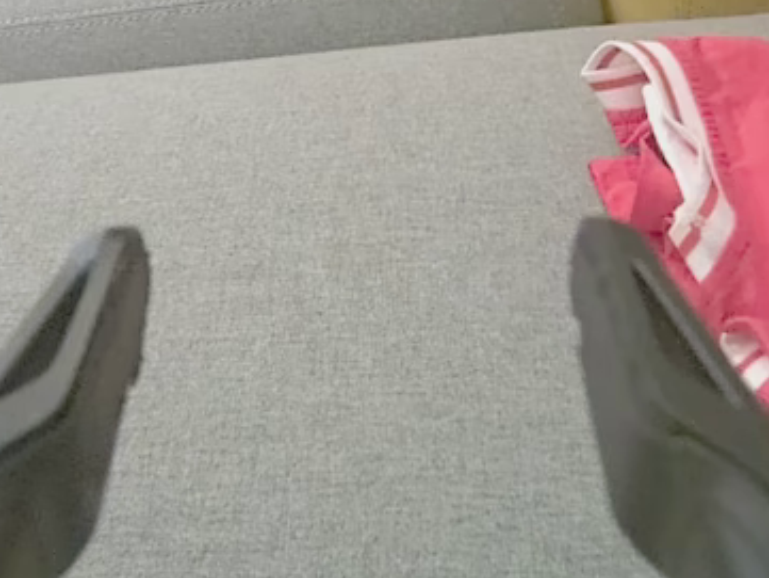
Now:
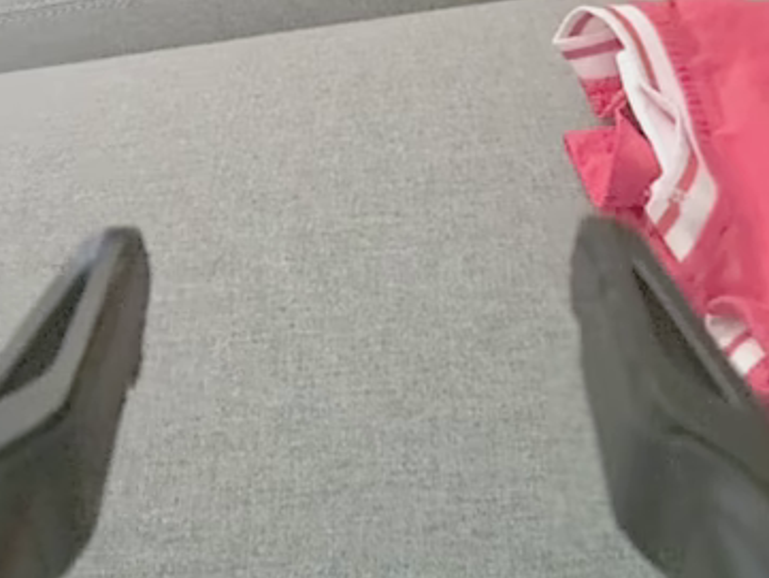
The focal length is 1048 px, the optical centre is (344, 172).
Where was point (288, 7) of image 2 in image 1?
[318, 28]
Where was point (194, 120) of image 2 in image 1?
[234, 132]
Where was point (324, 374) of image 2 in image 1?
[359, 375]
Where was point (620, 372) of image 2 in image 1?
on the gripper
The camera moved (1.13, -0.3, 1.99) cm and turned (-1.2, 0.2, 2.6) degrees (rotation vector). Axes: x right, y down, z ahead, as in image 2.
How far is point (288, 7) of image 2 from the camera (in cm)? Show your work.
Same point in image 1: (318, 28)
Lens distortion: small
Without the rotation = (318, 28) rotated by (1.2, -0.2, -2.6) degrees = (307, 7)
Disparity in x = 307 - 288 = 19 px
Pixels from centre = 307 - 344 = -37 px
Depth = (focal length * move right - pixels from centre * move ahead) / disparity = (1048 * 1.13 - (-37) * 1.99) / 19 = (1184.24 - (-73.63)) / 19 = 1257.87 / 19 = 66.2 cm
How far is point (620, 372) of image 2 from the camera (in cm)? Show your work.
Same point in image 1: it moves with the camera, so can't triangulate
Depth by eye: about 9.1 cm
